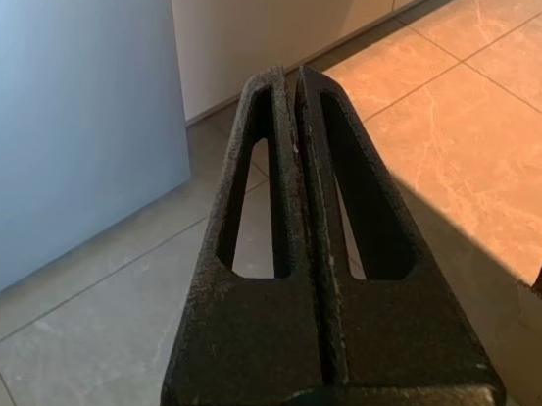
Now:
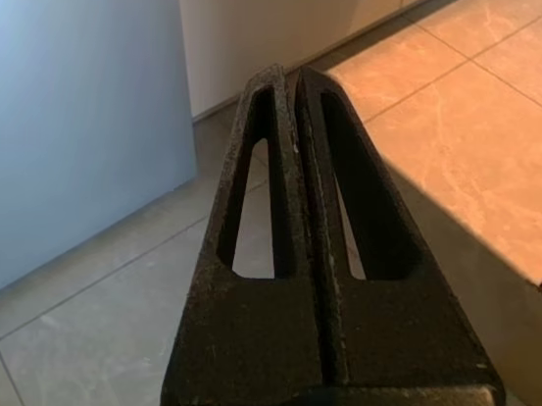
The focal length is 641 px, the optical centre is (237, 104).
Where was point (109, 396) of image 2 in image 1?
[104, 401]
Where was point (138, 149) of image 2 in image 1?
[132, 153]
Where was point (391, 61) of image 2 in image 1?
[384, 63]
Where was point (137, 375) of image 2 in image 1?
[132, 379]
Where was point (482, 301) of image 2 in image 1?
[476, 302]
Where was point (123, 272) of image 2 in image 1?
[118, 276]
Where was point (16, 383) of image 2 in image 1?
[10, 389]
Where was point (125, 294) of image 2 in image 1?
[120, 299]
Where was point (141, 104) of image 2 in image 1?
[134, 108]
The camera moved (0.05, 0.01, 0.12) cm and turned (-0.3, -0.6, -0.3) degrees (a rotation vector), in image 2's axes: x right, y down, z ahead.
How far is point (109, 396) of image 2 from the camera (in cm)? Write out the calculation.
Same point in image 1: (104, 401)
Lens distortion: small
With the camera's turn undone = (104, 401) rotated by (0.3, 0.6, 0.3) degrees = (110, 396)
Parallax in x = 110 − 109 = 1 px, too small to triangulate
Estimated depth ≈ 100.2 cm
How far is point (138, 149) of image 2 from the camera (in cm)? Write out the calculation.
Same point in image 1: (132, 153)
Lens distortion: small
With the camera's turn undone = (132, 153) rotated by (0.3, 0.6, 0.3) degrees = (139, 149)
Parallax in x = 139 − 138 = 1 px, too small to triangulate
Estimated depth ≈ 111.8 cm
